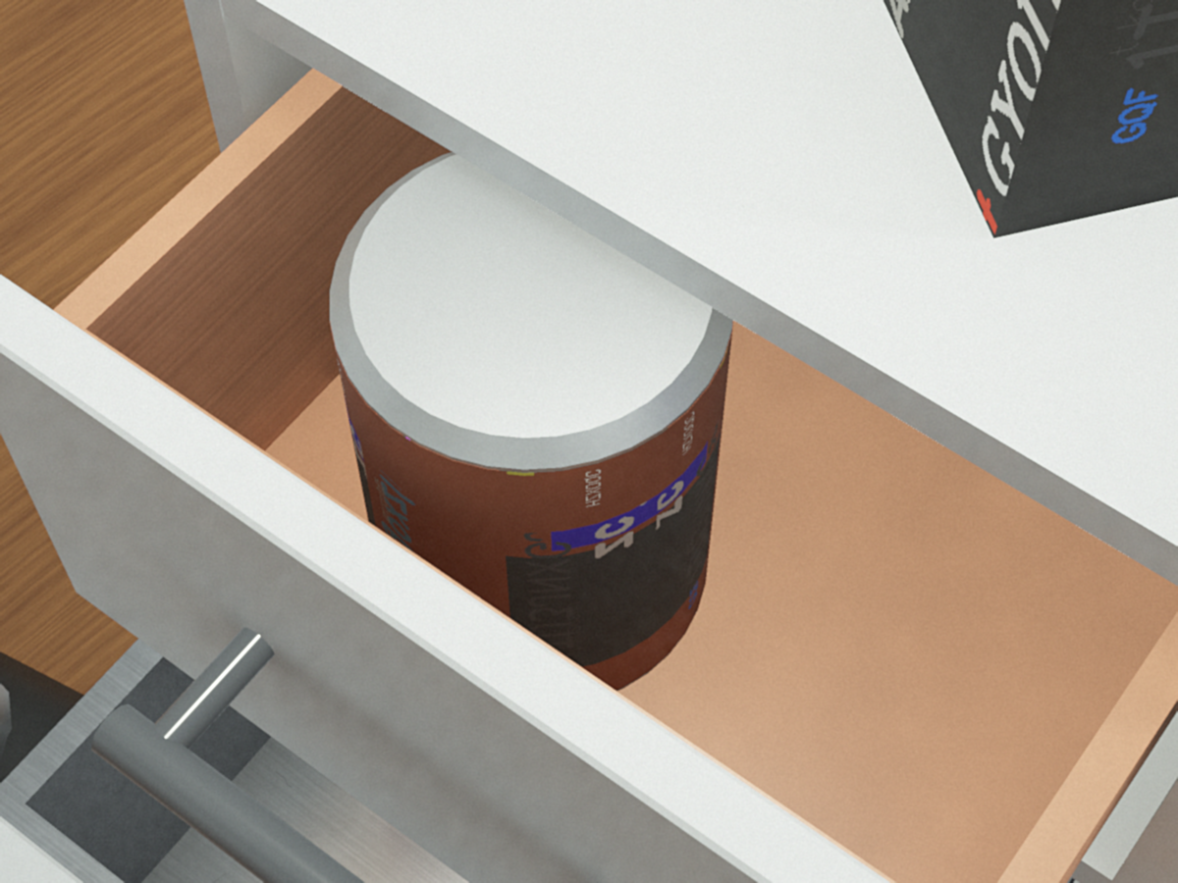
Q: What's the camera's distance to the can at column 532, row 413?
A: Approximately 14 inches
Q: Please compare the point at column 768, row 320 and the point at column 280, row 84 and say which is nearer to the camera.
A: The point at column 768, row 320
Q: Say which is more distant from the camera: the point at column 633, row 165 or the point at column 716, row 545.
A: The point at column 716, row 545
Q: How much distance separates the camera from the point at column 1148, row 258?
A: Approximately 14 inches
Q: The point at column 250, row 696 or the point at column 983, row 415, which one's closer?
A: The point at column 983, row 415
